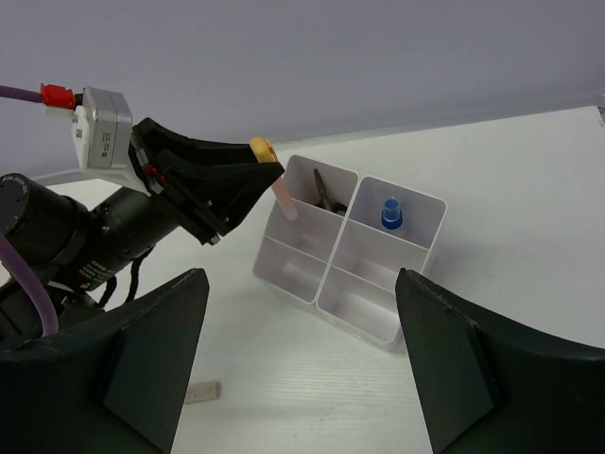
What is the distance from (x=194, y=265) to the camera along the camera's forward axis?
580 mm

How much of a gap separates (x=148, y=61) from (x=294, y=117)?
0.229 meters

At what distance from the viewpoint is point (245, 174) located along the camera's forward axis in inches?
12.91

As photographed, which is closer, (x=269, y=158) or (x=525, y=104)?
(x=269, y=158)

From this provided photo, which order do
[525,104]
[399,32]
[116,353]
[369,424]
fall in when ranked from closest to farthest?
[116,353] → [369,424] → [399,32] → [525,104]

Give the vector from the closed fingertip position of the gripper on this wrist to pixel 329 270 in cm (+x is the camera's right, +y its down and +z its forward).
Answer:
(3.4, 3.0, 26.9)

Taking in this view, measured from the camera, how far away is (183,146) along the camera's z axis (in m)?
0.323

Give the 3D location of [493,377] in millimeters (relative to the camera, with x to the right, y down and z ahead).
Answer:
(38, 30, 71)

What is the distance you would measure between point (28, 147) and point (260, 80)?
1.674 feet

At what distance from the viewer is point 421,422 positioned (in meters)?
0.402

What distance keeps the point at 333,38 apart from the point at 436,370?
1.514ft

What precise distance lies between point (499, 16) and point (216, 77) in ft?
1.221

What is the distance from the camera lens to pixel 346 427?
1.377 ft

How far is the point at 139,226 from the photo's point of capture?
29.7 cm

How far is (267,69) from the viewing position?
521 millimetres

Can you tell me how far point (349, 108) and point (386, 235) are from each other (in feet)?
0.894

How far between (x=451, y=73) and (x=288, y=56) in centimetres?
22.7

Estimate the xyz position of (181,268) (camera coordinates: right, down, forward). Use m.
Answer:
(-0.186, 0.067, 0.585)

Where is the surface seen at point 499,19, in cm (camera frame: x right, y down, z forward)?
(23.9, -24.6, 43.9)

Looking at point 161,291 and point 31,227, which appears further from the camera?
point 31,227

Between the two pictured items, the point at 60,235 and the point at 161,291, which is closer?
the point at 161,291

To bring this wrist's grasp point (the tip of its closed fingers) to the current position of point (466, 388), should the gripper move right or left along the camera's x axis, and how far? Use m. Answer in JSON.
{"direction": "right", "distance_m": 0.038}

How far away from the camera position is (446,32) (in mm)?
457

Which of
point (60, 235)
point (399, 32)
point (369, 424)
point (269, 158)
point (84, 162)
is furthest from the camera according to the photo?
point (399, 32)

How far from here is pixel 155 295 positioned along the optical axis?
112 mm

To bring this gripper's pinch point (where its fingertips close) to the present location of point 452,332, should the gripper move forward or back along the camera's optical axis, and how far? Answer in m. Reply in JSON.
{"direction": "back", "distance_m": 0.058}

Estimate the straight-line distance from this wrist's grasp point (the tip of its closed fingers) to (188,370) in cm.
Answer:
5.3
